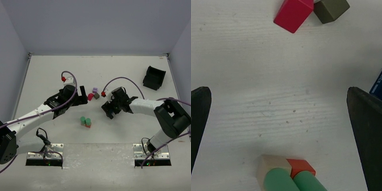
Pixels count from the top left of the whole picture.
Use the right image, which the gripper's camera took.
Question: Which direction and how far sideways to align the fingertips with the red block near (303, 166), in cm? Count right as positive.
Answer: 2.5

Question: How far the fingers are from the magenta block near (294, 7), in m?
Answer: 0.138

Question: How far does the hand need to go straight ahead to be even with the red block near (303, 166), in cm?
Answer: 0.8

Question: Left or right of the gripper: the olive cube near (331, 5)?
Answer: right

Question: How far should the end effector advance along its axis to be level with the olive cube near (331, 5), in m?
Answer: 0.145

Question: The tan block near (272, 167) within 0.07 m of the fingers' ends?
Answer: no

